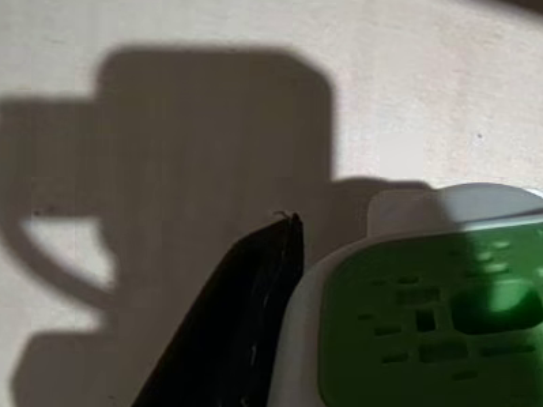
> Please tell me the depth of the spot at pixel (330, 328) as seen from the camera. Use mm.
83 millimetres
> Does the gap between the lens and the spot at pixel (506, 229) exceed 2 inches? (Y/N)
Y
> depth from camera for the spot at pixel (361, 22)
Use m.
0.201 metres
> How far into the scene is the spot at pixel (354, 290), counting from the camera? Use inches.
3.4 inches
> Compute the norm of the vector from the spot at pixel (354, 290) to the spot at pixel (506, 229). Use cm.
1.9 centimetres
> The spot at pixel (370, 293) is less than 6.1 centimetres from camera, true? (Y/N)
N
